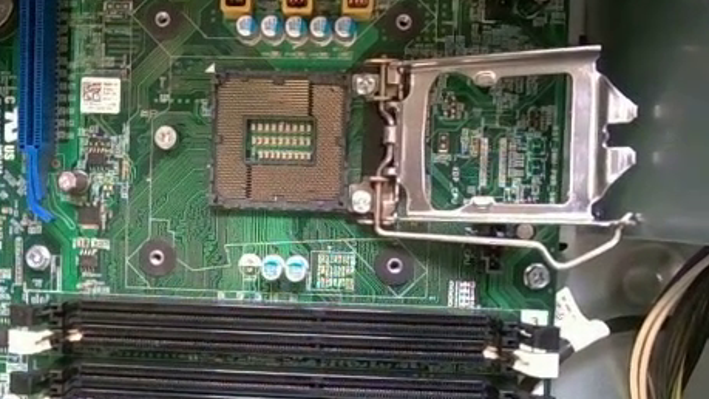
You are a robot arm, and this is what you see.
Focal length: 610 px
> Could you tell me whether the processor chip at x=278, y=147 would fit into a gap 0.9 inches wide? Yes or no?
no
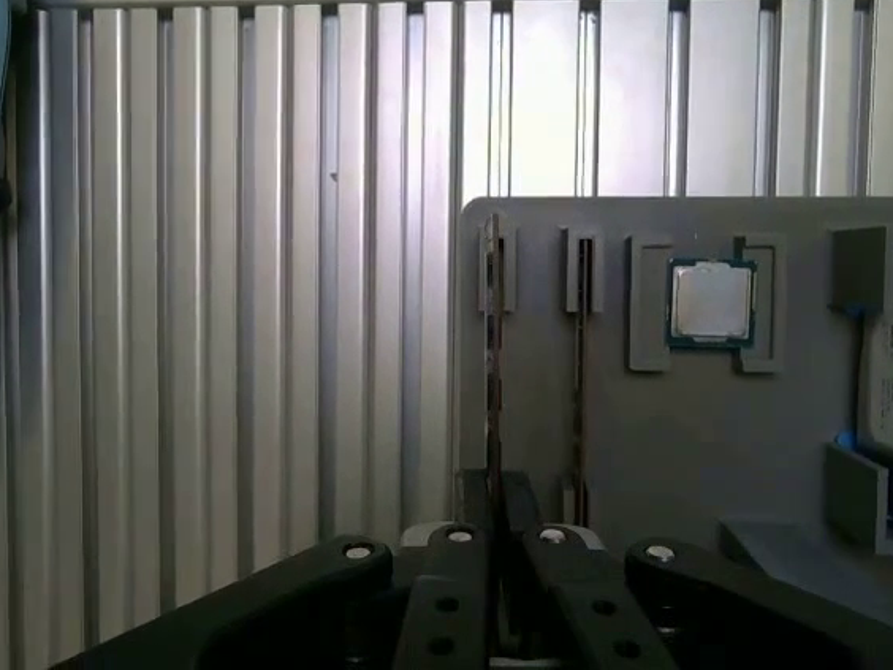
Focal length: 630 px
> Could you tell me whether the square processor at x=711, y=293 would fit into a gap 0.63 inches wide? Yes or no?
no
